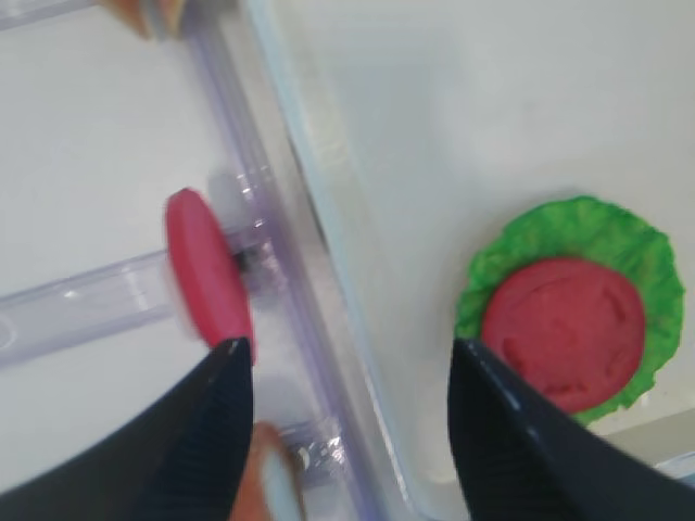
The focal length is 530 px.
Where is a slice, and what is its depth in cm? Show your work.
Pixel: (563, 320)
Endpoints: (513, 273), (630, 377)
Apparent size = sqrt((630 - 513)^2 + (377 - 273)^2) = 157 px
Real size: about 7.8 cm
Depth = focal length * real size / apparent size = 530 * 7.8 / 157 = 26.3 cm
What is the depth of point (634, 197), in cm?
27.7
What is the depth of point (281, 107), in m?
0.255
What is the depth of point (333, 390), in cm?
28.8
